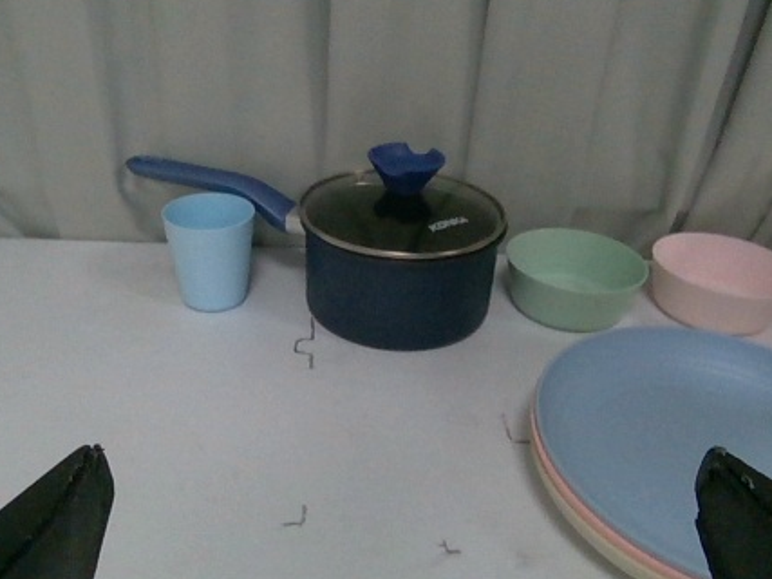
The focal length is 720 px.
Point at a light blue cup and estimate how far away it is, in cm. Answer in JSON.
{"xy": [205, 223], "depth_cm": 62.7}
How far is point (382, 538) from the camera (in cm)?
41.8
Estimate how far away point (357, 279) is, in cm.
54.9
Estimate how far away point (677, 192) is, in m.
0.648
